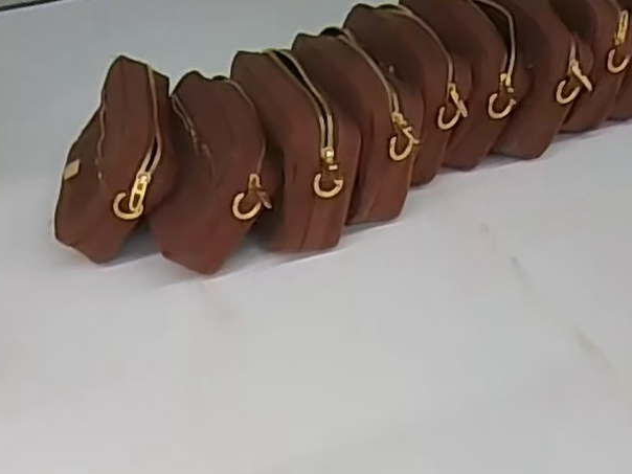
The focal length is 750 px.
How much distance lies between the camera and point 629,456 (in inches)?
17.61

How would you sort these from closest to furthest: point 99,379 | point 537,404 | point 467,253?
point 537,404 < point 99,379 < point 467,253

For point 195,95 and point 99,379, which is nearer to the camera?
point 99,379

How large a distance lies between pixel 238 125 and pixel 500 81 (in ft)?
0.797

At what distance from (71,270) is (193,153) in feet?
0.485

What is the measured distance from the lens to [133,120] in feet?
2.034

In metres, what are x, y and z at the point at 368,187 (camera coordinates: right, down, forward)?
(0.044, -0.041, 0.617)

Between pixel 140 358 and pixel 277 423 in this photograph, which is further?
pixel 140 358

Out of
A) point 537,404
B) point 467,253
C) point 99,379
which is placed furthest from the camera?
point 467,253

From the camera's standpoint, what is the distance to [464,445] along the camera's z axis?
48.1 cm

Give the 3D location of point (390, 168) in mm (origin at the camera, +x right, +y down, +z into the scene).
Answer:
(62, -56, 617)

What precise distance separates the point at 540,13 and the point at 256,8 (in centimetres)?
79.6

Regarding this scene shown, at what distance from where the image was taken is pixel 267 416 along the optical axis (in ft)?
1.689

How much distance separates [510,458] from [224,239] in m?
0.266

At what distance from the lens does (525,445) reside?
473 millimetres

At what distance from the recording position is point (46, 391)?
0.545 meters

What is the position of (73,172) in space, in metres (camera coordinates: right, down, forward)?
(-0.225, -0.060, 0.694)

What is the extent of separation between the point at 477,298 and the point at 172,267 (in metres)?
0.252

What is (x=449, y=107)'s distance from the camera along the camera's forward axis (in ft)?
2.108

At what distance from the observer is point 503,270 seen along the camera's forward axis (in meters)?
0.604

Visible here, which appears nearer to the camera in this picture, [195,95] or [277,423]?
[277,423]

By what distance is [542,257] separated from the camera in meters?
0.614

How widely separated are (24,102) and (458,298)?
0.820 m
